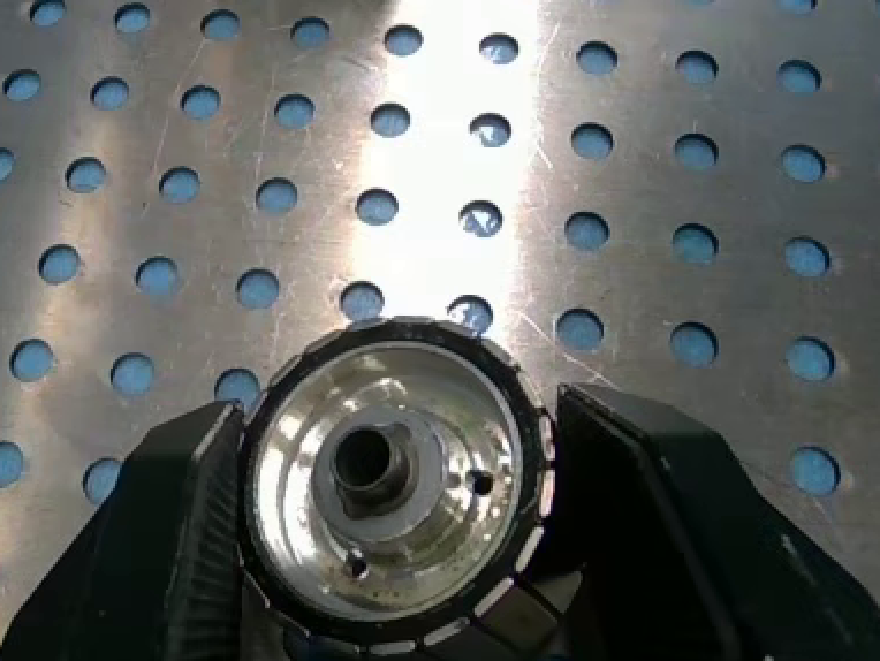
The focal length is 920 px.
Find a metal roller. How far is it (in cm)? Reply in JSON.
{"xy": [399, 461], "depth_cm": 9.2}
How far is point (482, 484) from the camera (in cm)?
9.6
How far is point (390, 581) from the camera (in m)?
0.091
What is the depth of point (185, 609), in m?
0.074
